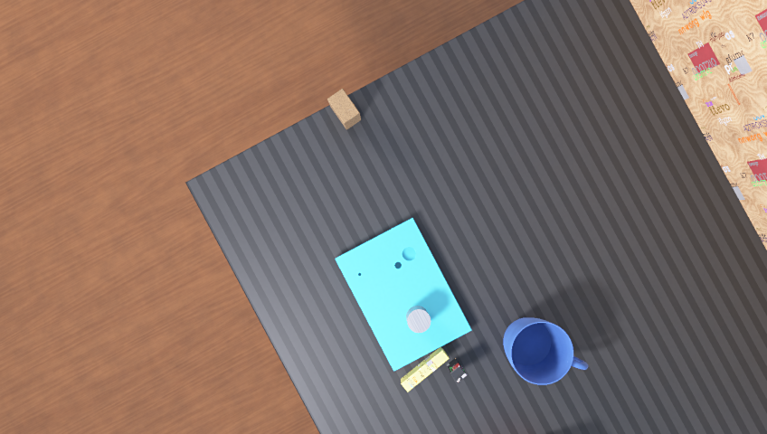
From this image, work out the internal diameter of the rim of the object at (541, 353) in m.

0.087 m.

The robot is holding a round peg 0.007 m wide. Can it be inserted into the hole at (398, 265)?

Yes.

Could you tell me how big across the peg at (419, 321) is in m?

0.035 m.

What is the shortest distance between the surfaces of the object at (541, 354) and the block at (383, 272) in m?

0.051 m.

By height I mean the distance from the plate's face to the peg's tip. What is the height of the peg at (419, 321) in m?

0.049 m.

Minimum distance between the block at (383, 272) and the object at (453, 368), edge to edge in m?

0.030 m.

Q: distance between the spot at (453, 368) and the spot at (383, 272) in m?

0.177 m.

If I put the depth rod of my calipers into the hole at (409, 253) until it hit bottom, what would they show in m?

0.007 m.

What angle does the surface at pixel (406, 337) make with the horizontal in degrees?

0°.

